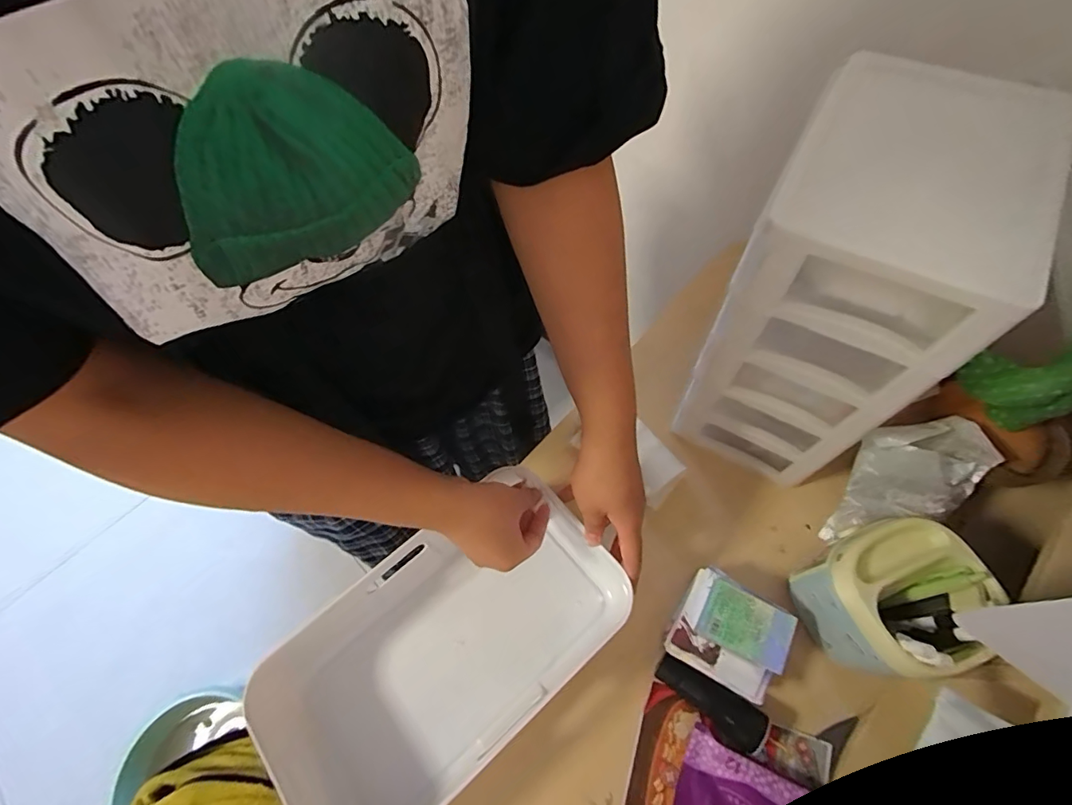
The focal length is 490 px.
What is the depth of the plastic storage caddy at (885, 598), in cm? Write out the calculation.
Edges: (791, 598), (1009, 598)
Actual size: about 18.3 cm
Size in pixels = 1009 - 791 = 218 px
Depth = focal length * actual size / size in pixels = 490 * 18.3 / 218 = 41.1 cm
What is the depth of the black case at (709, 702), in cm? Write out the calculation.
Edges: (655, 672), (764, 740)
Actual size: about 11.3 cm
Size in pixels = sqrt((764 - 655)^2 + (740 - 672)^2) = 128 px
Depth = focal length * actual size / size in pixels = 490 * 11.3 / 128 = 43.3 cm
